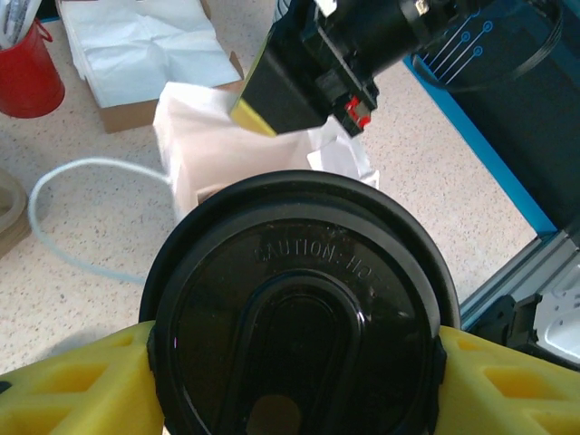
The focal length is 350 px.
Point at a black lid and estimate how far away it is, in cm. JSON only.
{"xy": [291, 292], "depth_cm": 8.4}
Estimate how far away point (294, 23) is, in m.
0.193
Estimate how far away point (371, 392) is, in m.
0.083
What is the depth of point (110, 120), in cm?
47.2
